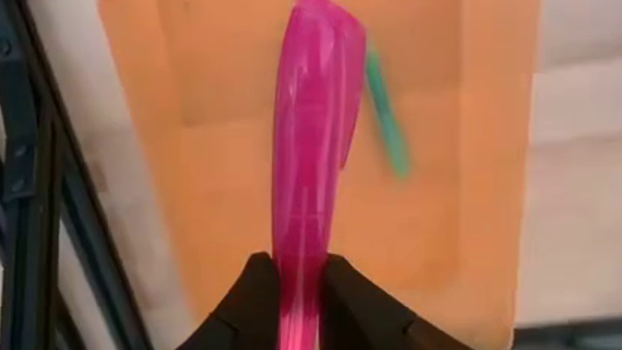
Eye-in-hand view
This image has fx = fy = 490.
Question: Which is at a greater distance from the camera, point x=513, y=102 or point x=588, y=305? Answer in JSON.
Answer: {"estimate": "point x=588, y=305"}

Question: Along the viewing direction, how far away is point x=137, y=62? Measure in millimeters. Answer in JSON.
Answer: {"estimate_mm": 280}

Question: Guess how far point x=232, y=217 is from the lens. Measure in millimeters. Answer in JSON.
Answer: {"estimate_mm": 329}

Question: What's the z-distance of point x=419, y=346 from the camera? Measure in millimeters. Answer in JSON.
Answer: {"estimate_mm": 66}

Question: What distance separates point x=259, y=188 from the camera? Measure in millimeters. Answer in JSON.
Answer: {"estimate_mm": 321}

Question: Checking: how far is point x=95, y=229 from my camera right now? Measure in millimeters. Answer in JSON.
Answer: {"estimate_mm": 308}

